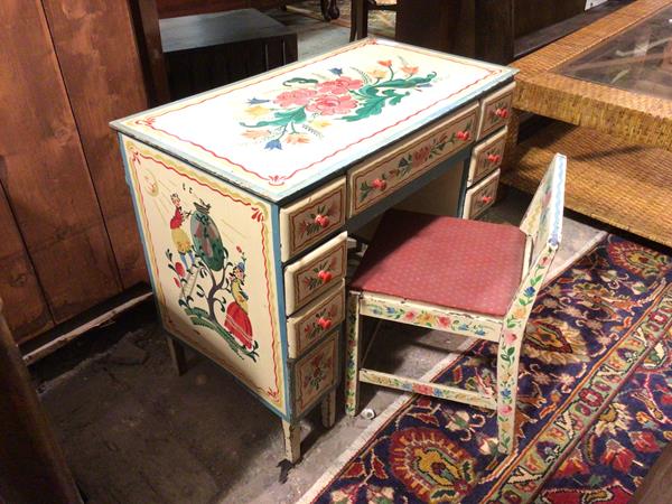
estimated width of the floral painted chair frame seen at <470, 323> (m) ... 0.5
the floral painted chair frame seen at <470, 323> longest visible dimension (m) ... 0.8
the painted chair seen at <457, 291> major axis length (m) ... 0.8
